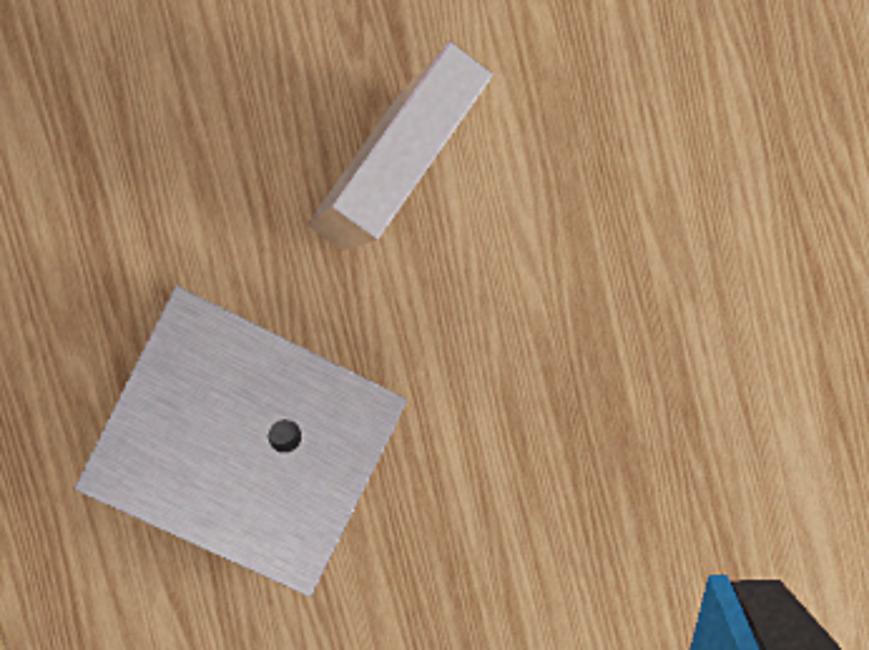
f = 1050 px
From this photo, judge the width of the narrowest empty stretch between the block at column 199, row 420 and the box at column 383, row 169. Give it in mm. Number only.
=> 39
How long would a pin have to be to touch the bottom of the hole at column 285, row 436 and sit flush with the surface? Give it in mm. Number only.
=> 23
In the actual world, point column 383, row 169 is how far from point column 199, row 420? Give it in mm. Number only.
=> 112
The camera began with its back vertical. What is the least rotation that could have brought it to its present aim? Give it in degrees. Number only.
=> 78
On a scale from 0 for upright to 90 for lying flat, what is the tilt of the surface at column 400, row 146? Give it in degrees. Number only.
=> 90
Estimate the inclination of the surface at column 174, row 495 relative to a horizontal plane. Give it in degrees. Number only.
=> 0
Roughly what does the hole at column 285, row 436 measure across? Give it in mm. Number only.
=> 12
